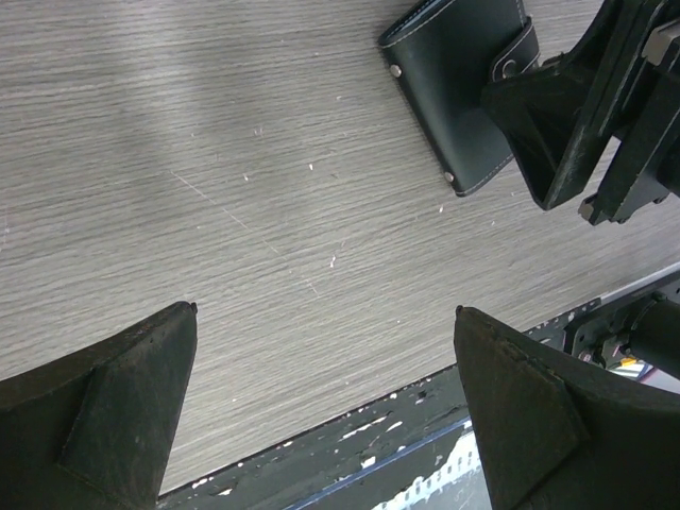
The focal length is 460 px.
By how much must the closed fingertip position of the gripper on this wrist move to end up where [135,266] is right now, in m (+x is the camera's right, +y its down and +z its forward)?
(-0.090, -0.014, 0.063)

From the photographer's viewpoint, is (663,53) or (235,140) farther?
(235,140)

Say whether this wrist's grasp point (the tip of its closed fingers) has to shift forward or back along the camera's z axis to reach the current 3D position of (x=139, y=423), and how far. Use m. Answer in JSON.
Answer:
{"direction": "back", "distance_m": 0.046}

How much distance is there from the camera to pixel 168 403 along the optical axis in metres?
0.122

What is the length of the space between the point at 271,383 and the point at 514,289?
7.78 inches

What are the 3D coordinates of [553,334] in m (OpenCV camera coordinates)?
(0.184, 0.069, 0.399)

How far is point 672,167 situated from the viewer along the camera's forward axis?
0.164 meters

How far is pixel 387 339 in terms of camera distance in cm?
30.7

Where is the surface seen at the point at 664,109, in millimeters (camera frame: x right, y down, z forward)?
(104, -46, 148)

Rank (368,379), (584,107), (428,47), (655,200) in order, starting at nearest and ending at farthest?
(584,107), (655,200), (428,47), (368,379)

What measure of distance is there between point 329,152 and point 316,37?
55mm

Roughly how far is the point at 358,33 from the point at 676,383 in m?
0.529

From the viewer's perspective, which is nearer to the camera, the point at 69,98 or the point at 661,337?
the point at 69,98

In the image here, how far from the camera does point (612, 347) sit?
430 millimetres

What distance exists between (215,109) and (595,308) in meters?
0.374

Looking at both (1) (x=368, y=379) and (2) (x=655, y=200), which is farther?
(1) (x=368, y=379)

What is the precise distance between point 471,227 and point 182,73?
20.0 centimetres

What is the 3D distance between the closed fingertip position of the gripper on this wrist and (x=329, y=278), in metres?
0.118

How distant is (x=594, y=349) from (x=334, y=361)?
271 millimetres

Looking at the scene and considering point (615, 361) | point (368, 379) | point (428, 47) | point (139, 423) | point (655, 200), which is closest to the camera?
point (139, 423)

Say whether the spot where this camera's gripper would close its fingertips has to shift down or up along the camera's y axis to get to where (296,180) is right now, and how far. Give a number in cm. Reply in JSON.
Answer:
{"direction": "up", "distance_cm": 5.7}

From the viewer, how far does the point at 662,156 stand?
16.3cm

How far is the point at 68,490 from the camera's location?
2.97 inches

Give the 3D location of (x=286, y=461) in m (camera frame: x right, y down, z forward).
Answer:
(-0.036, 0.138, 0.303)

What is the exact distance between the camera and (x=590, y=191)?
0.347m

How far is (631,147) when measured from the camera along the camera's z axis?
0.164 meters

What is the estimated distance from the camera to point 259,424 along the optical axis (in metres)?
0.281
